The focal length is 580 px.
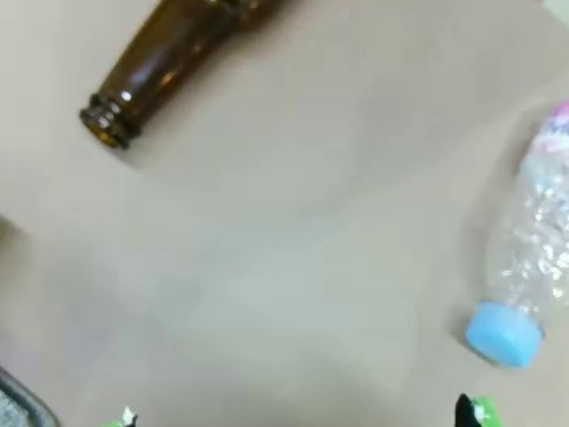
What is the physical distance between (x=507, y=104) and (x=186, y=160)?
0.14m

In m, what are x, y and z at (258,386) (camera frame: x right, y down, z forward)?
(-0.009, 0.062, 0.203)

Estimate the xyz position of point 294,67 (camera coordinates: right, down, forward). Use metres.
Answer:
(0.004, -0.060, 0.233)

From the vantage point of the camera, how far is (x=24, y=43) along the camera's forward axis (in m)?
0.23

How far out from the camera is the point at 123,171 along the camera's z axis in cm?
21.8

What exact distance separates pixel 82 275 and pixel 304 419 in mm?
98

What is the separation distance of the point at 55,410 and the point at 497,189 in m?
0.19

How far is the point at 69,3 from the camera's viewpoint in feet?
0.76

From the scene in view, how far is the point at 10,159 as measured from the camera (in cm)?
21.3

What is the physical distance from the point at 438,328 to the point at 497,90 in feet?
0.35

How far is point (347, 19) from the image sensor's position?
0.24 m

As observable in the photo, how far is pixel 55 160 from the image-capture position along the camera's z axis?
0.22m

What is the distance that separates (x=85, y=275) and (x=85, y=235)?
15 mm

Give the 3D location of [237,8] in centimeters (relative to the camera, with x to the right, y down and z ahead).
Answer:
(-1.7, -7.6, 20.6)

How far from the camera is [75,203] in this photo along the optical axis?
0.21 meters

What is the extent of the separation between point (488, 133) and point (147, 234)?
0.14m

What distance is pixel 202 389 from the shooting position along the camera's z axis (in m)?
0.20

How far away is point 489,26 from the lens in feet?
0.81
